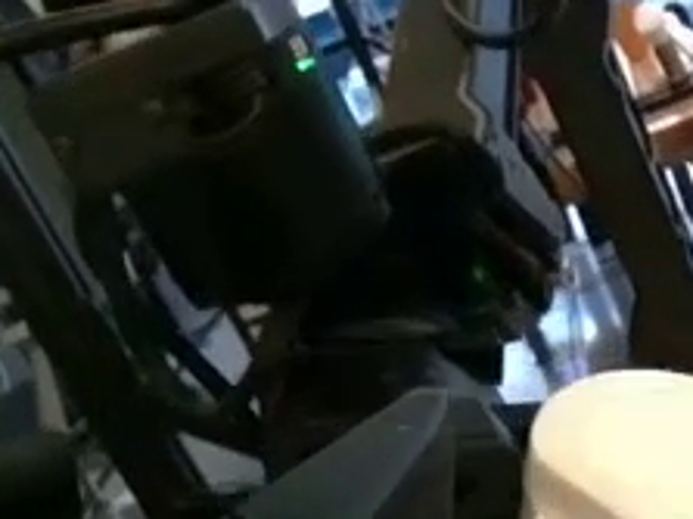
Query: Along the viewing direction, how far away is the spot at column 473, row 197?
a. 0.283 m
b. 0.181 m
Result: a.
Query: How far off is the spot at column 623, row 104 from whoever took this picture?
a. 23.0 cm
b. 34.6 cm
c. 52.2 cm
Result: c.
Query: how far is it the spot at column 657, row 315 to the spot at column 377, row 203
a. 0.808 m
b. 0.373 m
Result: b.
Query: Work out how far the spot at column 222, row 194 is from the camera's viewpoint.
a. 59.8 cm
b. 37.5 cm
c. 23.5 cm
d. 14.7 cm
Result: c.
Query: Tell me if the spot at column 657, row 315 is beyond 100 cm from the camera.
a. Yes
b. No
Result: b.
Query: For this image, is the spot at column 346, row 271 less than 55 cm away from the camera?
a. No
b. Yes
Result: b.
